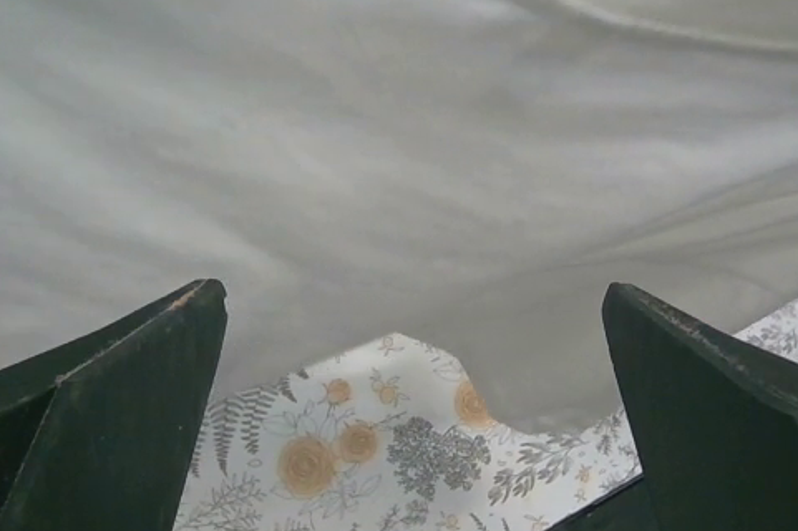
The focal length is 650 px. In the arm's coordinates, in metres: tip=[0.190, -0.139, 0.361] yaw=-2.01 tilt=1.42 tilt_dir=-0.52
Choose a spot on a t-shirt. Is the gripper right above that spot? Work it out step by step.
T-shirt: at (652, 110)
Going straight down, the gripper lands at: (193, 483)
Offset right in the image ≈ 0.058 m
Offset up in the image ≈ 0.054 m
Image right, in the arm's axes = (cos(yaw), sin(yaw)) = (cos(-2.01), sin(-2.01)) = (-0.425, -0.905)
Image up, in the arm's axes = (-sin(yaw), cos(yaw)) = (0.905, -0.425)
Move = offset right × image right + offset up × image up = 0.058 × (-0.425, -0.905) + 0.054 × (0.905, -0.425) = (0.024, -0.075) m
New position = tip + move = (0.190, -0.139) + (0.024, -0.075) = (0.214, -0.214) m
Distance to move = √(0.024² + (-0.075)²) = 0.079 m
Lined up (within 0.02 m)? 0.079 ≥ 0.02, so no
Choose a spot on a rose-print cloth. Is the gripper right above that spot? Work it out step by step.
Rose-print cloth: at (354, 483)
Going straight down, the gripper lands at: (193, 483)
Offset right in the image ≈ 0.110 m
Offset up in the image ≈ 0.006 m
Image right, in the arm's axes = (cos(yaw), sin(yaw)) = (cos(-2.01), sin(-2.01)) = (-0.425, -0.905)
Image up, in the arm's axes = (-sin(yaw), cos(yaw)) = (0.905, -0.425)
Move = offset right × image right + offset up × image up = 0.110 × (-0.425, -0.905) + 0.006 × (0.905, -0.425) = (-0.041, -0.102) m
New position = tip + move = (0.190, -0.139) + (-0.041, -0.102) = (0.149, -0.241) m
Distance to move = √((-0.041)² + (-0.102)²) = 0.110 m
Lined up (within 0.02 m)? 0.110 ≥ 0.02, so no
